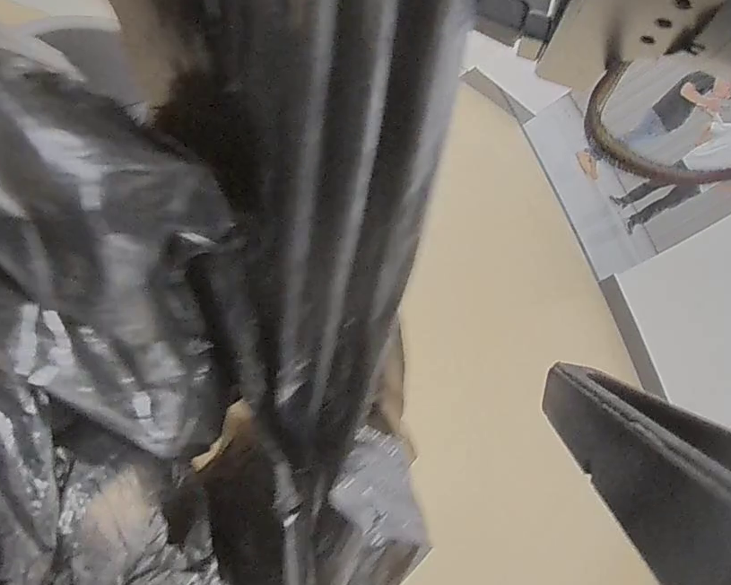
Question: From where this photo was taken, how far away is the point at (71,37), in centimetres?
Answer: 23.2 cm

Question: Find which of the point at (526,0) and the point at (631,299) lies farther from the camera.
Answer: The point at (631,299)

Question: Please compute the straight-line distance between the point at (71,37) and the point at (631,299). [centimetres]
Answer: 231.2 cm

